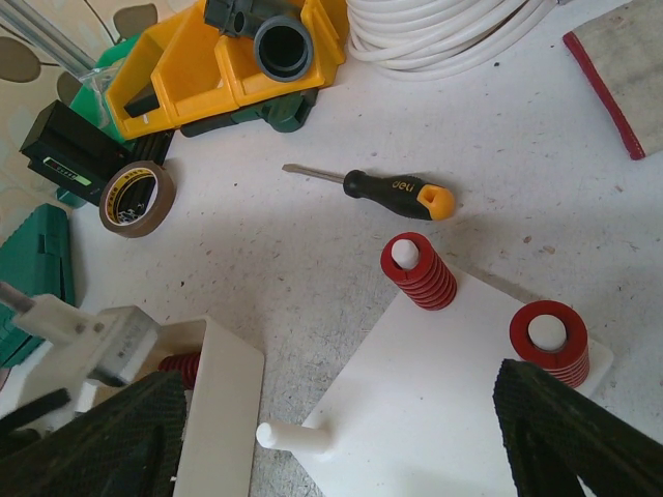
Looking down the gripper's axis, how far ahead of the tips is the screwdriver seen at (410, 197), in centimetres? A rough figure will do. 20 cm
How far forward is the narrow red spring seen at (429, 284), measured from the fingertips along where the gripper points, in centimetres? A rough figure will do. 12 cm
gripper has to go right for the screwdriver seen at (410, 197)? yes
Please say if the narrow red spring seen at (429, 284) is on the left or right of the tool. right
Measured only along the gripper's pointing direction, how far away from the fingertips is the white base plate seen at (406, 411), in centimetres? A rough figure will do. 11 cm
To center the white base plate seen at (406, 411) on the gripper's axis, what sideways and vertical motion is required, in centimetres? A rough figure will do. right by 5 cm, down by 13 cm
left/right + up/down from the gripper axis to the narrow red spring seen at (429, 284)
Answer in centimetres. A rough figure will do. right by 5 cm, down by 5 cm
